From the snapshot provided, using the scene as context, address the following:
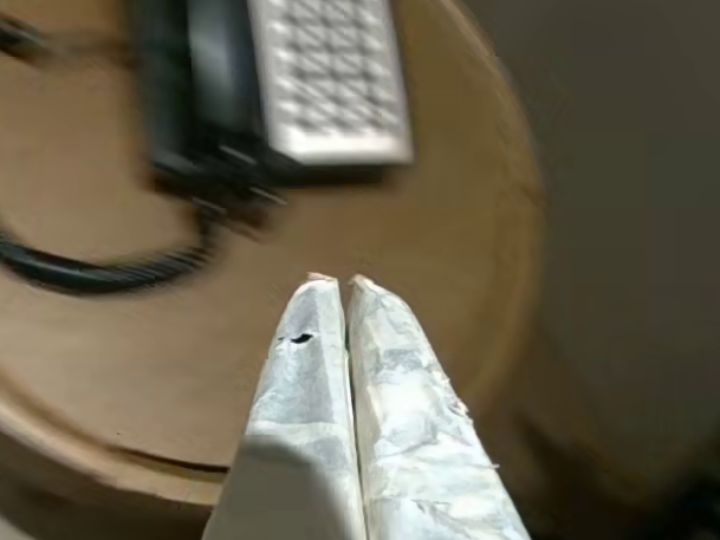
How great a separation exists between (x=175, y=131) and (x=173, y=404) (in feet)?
0.440

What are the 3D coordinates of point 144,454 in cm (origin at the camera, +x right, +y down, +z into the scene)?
(-10.4, 8.8, 35.3)

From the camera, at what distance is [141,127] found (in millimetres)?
372

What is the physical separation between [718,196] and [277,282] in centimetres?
66.0

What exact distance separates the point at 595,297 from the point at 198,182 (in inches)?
31.39

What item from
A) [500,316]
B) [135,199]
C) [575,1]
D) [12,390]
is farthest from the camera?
[575,1]

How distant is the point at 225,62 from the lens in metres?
0.393

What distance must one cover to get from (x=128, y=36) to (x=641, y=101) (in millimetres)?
673

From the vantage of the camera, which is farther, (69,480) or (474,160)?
(474,160)

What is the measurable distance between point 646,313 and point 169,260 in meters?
0.789

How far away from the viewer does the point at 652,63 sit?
2.939 feet

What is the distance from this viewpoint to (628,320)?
1.054 meters

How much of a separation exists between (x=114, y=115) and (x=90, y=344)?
12.3 cm

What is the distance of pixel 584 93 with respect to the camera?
966 millimetres

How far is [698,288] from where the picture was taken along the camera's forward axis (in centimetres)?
95.6

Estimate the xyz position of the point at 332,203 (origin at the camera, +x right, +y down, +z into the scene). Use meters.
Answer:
(-0.018, -0.037, 0.448)

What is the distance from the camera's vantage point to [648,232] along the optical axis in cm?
98.4

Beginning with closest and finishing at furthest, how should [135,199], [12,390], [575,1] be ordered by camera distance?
[12,390] → [135,199] → [575,1]

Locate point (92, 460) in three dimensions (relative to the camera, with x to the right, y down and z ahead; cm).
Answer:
(-12.5, 8.8, 33.9)

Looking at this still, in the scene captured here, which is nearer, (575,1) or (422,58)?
(422,58)

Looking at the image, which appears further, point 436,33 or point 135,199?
point 436,33

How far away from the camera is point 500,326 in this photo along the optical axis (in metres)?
0.463

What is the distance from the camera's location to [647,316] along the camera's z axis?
1027 mm
